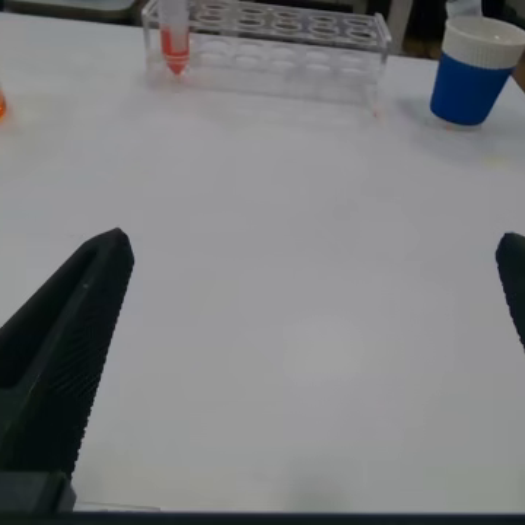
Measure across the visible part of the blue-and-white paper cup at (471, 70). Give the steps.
Physical size ~ 6.5 cm
Edge pixels: (439, 64), (508, 78)
Apparent size = sqrt((508 - 439)**2 + (78 - 64)**2) = 70 px
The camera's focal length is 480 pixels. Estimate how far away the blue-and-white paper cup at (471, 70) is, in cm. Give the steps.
Depth = focal length * physical size / apparent size = 480 * 6.5 / 70 = 44.6 cm
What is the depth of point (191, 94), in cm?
49.0
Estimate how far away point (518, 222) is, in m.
0.383
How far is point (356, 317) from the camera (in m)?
0.297
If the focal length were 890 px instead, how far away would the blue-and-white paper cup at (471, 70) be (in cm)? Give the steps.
Depth = focal length * physical size / apparent size = 890 * 6.5 / 70 = 82.6 cm
